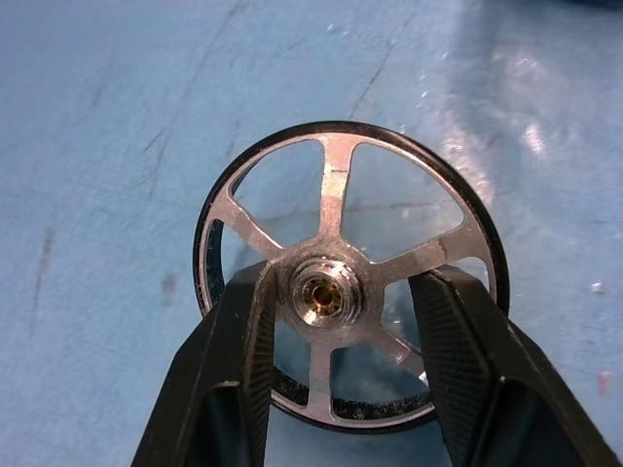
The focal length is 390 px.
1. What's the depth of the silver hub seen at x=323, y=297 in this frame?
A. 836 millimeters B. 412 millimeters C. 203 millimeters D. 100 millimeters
D
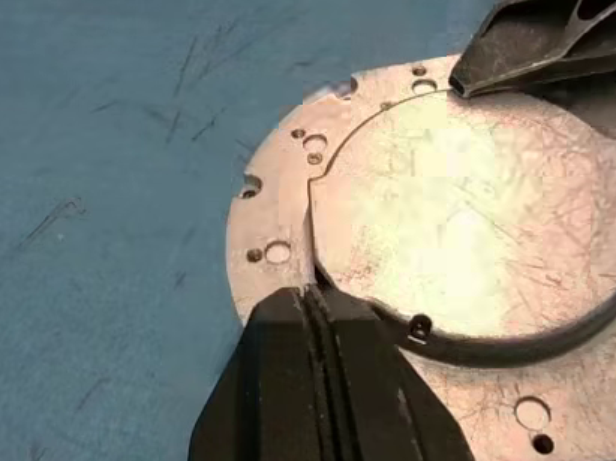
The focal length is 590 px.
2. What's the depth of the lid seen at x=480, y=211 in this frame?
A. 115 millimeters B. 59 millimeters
A
